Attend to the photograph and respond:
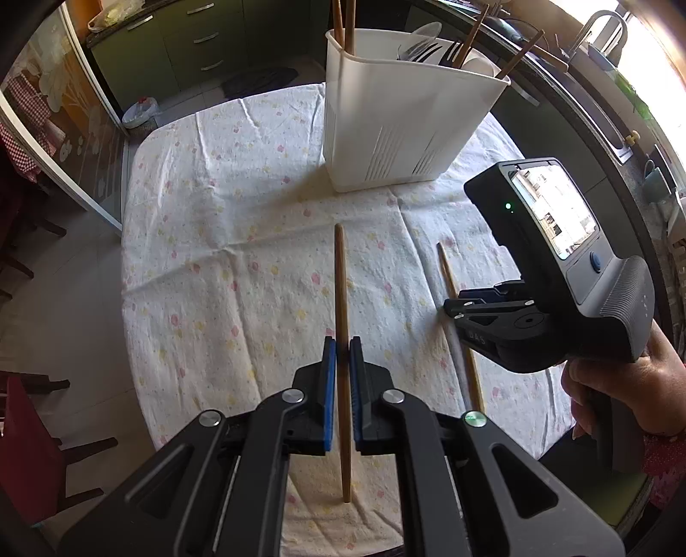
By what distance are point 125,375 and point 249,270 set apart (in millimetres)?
1071

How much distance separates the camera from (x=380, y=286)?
0.242m

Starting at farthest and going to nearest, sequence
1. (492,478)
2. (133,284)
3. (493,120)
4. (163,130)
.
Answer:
(493,120) > (163,130) > (133,284) > (492,478)

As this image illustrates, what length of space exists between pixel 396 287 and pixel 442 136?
14.8 centimetres

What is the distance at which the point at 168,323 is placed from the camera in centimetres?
21.2

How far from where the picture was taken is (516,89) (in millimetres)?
419

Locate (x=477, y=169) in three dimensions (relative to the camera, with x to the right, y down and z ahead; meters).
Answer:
(0.185, -0.150, 0.301)

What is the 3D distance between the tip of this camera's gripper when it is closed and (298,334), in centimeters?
10.0

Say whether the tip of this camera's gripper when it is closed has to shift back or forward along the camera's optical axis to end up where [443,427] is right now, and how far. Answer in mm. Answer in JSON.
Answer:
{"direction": "back", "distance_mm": 59}

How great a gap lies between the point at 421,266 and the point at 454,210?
86 millimetres

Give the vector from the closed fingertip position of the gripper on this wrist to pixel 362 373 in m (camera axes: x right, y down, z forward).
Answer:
(0.008, 0.000, -0.037)

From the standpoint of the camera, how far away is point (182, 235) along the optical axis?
23.6 centimetres

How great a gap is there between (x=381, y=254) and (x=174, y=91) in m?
1.807

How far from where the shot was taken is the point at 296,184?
262 mm

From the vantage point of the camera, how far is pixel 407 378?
0.221 meters

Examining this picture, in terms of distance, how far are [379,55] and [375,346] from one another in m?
0.251

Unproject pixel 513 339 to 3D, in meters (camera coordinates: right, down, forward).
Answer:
(0.084, 0.029, 0.106)

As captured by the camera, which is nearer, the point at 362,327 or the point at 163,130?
the point at 362,327

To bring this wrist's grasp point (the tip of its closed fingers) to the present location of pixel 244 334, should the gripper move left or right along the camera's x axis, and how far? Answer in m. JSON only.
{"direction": "left", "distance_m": 0.084}

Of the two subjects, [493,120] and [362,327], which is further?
[493,120]

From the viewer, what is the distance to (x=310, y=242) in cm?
24.6

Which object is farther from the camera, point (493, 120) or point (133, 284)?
point (493, 120)

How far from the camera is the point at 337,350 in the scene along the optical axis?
12.5 cm

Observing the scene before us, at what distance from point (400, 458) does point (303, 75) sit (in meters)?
1.901

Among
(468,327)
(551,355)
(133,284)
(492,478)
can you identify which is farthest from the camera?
(133,284)

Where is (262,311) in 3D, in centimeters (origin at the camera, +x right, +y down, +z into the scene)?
(-7.0, 2.7, 22.6)

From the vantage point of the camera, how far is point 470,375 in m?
0.226
